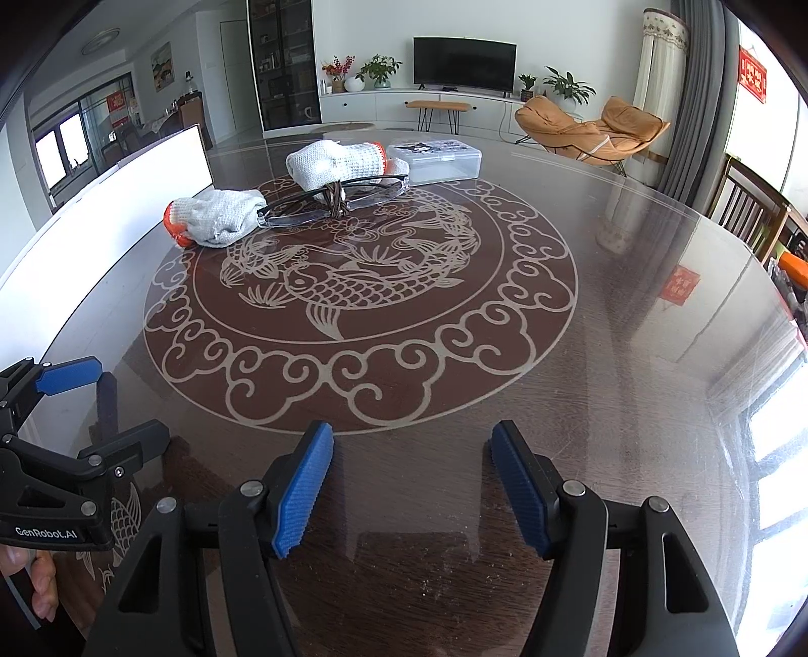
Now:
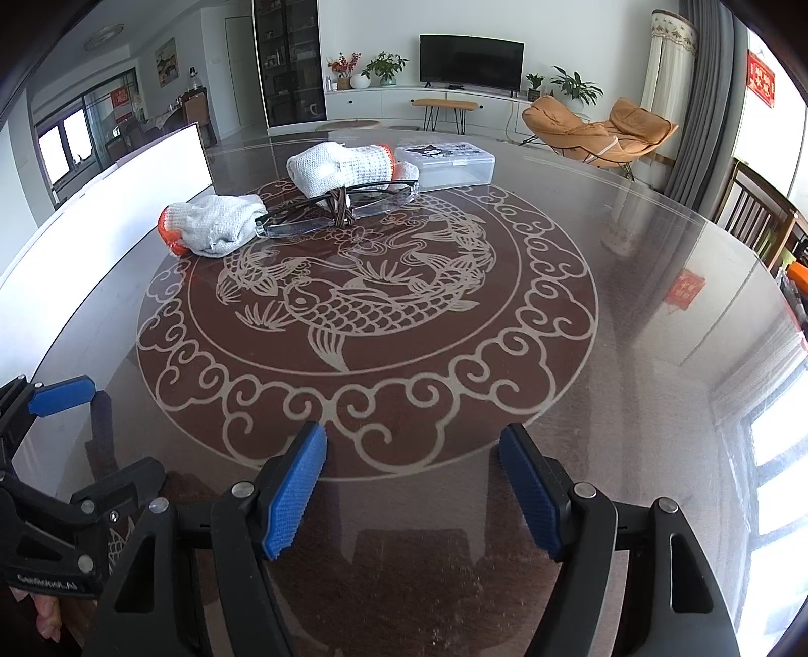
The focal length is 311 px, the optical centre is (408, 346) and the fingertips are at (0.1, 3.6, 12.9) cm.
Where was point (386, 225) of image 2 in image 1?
[378, 216]
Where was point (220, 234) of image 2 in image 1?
[224, 225]
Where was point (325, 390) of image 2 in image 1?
[321, 356]
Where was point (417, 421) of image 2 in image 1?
[406, 381]
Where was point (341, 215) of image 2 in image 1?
[337, 207]
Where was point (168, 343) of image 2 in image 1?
[175, 324]
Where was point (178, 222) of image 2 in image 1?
[183, 215]
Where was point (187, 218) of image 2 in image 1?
[192, 211]
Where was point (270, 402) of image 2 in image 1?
[270, 368]
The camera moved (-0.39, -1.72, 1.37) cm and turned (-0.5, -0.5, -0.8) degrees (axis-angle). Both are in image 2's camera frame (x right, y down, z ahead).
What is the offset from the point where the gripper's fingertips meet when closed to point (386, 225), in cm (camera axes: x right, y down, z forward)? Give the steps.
Match in image 1: (378, 216)
Lens distortion: too large to triangulate
Estimated depth: about 22.8 cm
Right of the camera: about -1.7 cm
Down from the camera: about -9.4 cm
From the fingertips = (right, down, depth) - fingertips = (-1.7, -9.4, 22.8) - (0.1, 3.6, 12.9) = (-1.8, -13.0, 9.9) cm
Between the fingers? no
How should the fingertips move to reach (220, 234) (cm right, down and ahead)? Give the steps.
Match in image 1: (224, 225)
Lens distortion: too large to triangulate
Estimated depth: about 19.0 cm
Right of the camera: about -14.0 cm
Down from the camera: about -8.3 cm
From the fingertips = (right, down, depth) - fingertips = (-14.0, -8.3, 19.0) - (0.1, 3.6, 12.9) = (-14.1, -11.9, 6.1) cm
Between the fingers? no
